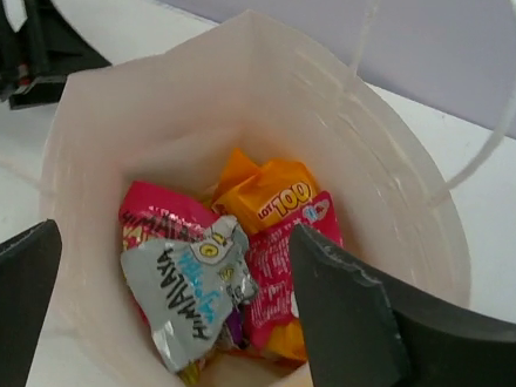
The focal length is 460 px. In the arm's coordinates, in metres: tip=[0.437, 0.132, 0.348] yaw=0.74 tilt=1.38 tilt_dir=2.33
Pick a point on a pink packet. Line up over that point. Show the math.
Pink packet: pixel (272, 310)
Where the gripper would land: (208, 332)
Error right in the picture ≈ 0.044 m
Error up in the picture ≈ 0.015 m
Picture right, in the arm's axes = (cos(yaw), sin(yaw)) = (cos(0.74), sin(0.74)) = (0.738, 0.674)
Picture up, in the arm's axes = (-sin(yaw), cos(yaw)) = (-0.674, 0.738)
Move = error right × picture right + error up × picture up = 0.044 × (0.738, 0.674) + 0.015 × (-0.674, 0.738) = (0.022, 0.041) m
Goal = tip + move = (0.437, 0.132) + (0.022, 0.041) = (0.459, 0.173) m
Distance to move = √(0.022² + 0.041²) = 0.047 m
Lined up before the move (within 0.02 m)? 0.047 ≥ 0.02, so no
